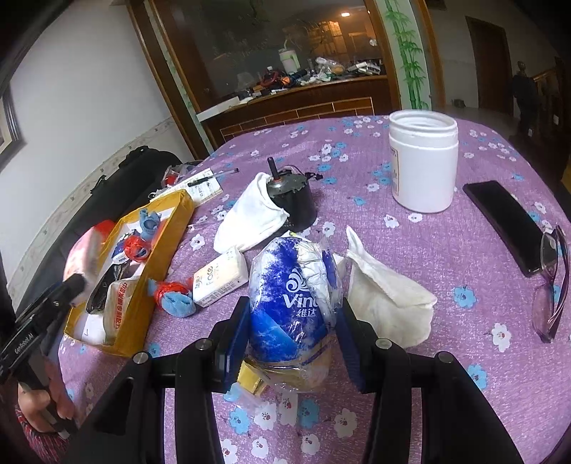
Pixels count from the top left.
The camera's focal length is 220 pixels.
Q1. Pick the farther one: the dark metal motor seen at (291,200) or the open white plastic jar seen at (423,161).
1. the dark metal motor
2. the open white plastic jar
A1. 1

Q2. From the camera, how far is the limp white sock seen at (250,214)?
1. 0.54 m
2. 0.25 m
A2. 2

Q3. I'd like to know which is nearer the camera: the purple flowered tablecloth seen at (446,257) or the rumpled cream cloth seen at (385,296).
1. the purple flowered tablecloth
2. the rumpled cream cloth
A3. 2

